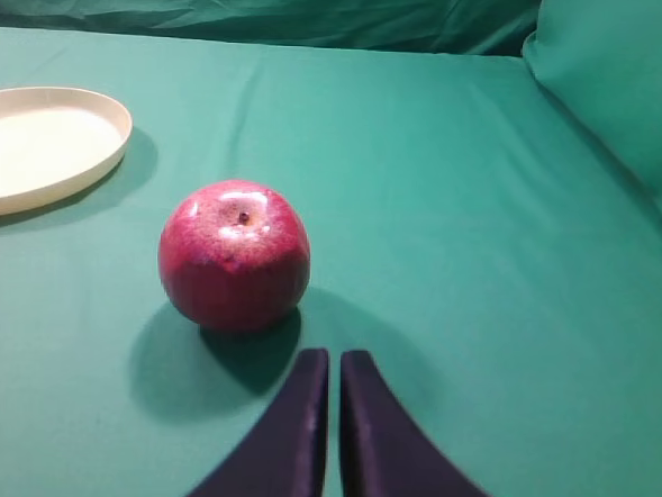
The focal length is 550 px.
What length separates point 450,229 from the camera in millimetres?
395

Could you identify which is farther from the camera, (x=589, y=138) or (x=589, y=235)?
(x=589, y=138)

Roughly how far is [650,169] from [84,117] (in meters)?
0.473

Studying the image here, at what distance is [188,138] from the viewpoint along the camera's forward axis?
486 mm

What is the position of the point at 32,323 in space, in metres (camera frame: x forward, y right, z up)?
(0.311, -0.166, -0.041)

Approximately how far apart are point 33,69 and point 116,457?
495mm

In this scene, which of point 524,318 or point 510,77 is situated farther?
point 510,77

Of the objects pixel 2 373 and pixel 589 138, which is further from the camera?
pixel 589 138

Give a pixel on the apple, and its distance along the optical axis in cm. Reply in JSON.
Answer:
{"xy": [234, 254], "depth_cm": 26.4}

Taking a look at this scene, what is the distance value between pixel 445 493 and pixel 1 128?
0.515 metres

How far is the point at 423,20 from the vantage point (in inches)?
27.42

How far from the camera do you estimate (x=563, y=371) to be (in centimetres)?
29.9

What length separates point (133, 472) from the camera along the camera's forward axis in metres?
0.247

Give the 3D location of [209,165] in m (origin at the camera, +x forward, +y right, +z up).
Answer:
(0.451, -0.099, 0.068)

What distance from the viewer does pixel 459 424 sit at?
0.272 metres

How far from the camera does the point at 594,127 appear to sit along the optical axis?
509mm

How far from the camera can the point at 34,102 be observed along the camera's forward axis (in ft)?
1.637

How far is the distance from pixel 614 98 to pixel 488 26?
0.277 metres
